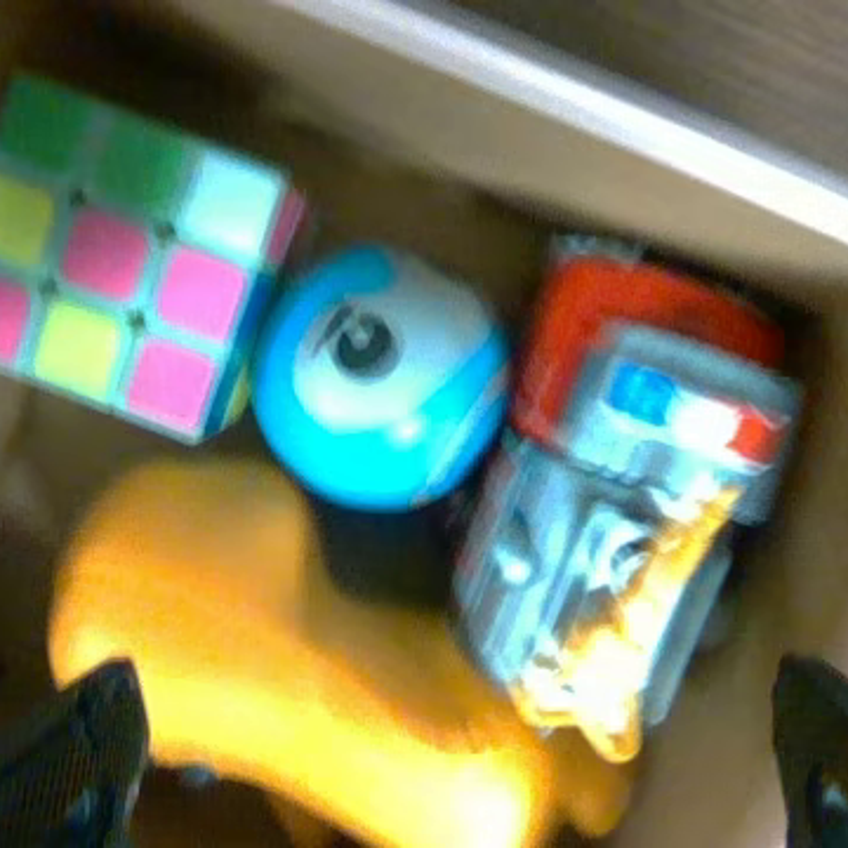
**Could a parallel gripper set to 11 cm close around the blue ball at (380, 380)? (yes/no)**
Yes.

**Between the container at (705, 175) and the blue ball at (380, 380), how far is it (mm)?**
75 mm.

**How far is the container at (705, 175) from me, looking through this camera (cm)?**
12.0 cm.

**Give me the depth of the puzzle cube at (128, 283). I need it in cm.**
15.5 cm.

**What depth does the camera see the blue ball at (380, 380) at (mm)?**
162 mm.

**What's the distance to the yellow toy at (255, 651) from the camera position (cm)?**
15.9 cm.

